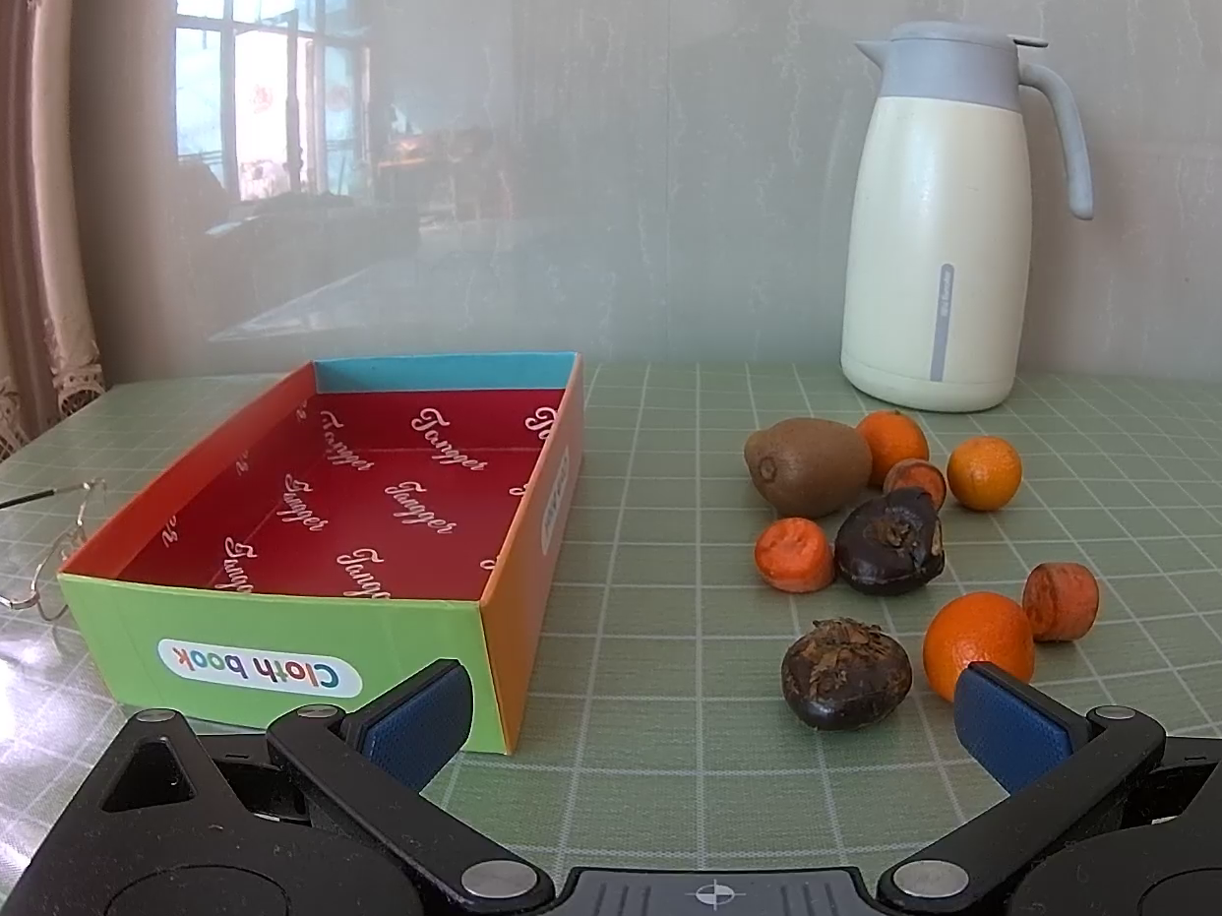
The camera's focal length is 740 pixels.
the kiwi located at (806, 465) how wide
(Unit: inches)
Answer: roughly 2.3 in
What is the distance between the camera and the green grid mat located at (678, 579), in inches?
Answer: Roughly 12.1 in.
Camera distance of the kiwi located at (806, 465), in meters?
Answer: I'd say 0.333 m.
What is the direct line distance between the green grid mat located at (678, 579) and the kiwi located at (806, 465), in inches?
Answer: It comes to 3.1 in.
